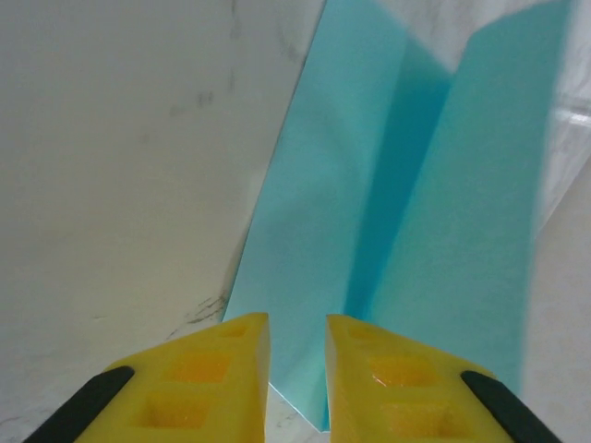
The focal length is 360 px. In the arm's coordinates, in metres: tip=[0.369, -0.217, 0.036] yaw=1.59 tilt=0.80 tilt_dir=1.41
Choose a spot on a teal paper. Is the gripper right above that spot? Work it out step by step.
Teal paper: at (343, 208)
Where the gripper would land: (242, 285)
Offset right in the image ≈ 0.044 m
Offset up in the image ≈ 0.007 m
Image right, in the arm's axes = (cos(yaw), sin(yaw)) = (cos(1.59), sin(1.59)) = (-0.019, 1.000)
Image up, in the arm's axes = (-sin(yaw), cos(yaw)) = (-1.000, -0.019)
Move = offset right * image right + offset up * image up = 0.044 * (-0.019, 1.000) + 0.007 * (-1.000, -0.019) = (-0.008, 0.044) m
New position = tip + move = (0.369, -0.217) + (-0.008, 0.044) = (0.361, -0.173) m
Distance to move = sqrt((-0.008)^2 + 0.044^2) = 0.045 m
Lined up (within 0.02 m)? 0.045 >= 0.02, so no
